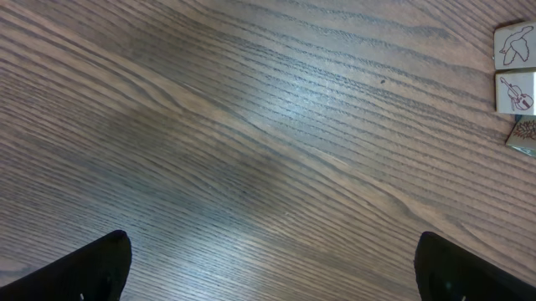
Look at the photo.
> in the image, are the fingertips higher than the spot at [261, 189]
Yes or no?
no
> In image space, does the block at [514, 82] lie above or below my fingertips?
above
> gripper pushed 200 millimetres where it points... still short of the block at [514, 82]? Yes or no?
no
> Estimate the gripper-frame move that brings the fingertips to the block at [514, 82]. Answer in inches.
right by 7.0, then up by 1.2, then forward by 4.9
